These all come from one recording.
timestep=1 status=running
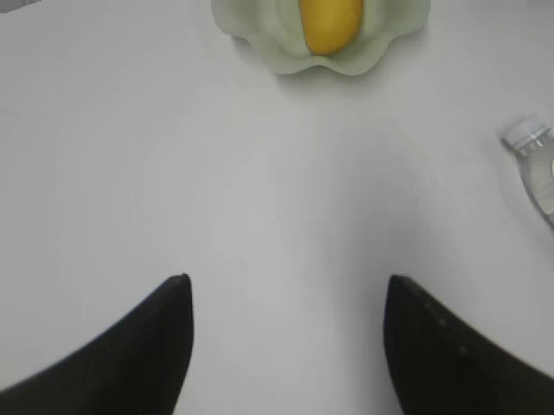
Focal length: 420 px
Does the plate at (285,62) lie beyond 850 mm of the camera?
nope
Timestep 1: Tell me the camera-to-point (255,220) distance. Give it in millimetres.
417 mm
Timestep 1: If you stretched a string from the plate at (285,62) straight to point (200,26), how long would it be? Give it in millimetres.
119 mm
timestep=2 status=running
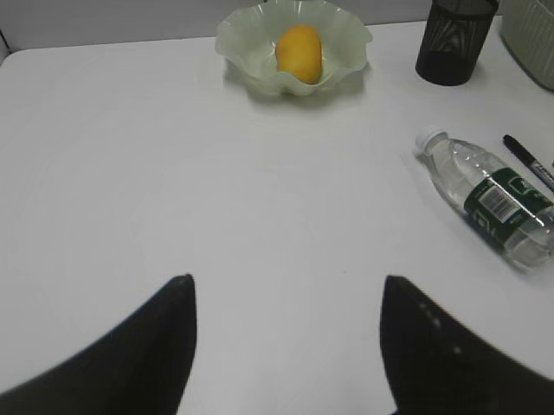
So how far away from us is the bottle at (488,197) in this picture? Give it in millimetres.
400 mm
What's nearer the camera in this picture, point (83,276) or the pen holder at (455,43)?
point (83,276)
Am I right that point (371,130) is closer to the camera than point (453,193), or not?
nope
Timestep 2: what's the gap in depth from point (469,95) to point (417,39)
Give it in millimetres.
98 mm
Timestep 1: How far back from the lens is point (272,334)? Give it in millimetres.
401 mm
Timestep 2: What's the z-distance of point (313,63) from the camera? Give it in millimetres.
556 mm
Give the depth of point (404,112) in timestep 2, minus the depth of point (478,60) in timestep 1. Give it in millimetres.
144 mm
